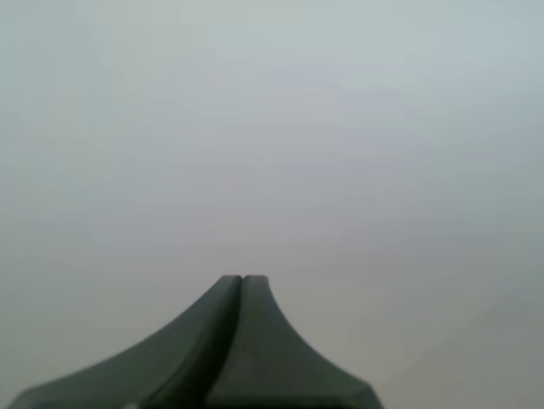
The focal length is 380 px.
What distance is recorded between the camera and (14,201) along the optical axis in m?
0.495

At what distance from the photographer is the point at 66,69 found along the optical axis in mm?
460

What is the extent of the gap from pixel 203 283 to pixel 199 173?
0.146 meters

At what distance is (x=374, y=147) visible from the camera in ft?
1.546

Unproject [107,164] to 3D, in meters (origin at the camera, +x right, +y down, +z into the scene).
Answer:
(-0.205, -0.050, 0.481)

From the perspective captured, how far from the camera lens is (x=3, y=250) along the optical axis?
1.662ft

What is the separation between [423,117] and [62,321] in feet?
1.792

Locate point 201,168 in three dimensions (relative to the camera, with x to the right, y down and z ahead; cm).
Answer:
(-8.9, -4.6, 48.7)

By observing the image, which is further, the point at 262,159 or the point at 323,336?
the point at 323,336

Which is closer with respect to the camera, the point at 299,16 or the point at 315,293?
the point at 299,16

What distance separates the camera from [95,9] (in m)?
0.445

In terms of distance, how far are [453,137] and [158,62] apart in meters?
0.370

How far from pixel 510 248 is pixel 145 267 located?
0.477 metres

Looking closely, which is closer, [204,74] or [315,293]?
[204,74]

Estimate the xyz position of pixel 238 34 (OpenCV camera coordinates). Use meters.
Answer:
(-0.040, -0.200, 0.446)

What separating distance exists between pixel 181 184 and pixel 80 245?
6.09 inches

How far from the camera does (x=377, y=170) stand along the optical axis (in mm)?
476

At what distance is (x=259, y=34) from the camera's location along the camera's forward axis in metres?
0.449

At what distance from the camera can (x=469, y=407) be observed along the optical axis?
522 mm

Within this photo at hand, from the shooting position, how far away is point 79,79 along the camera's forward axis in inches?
18.20

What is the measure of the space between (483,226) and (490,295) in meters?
0.095
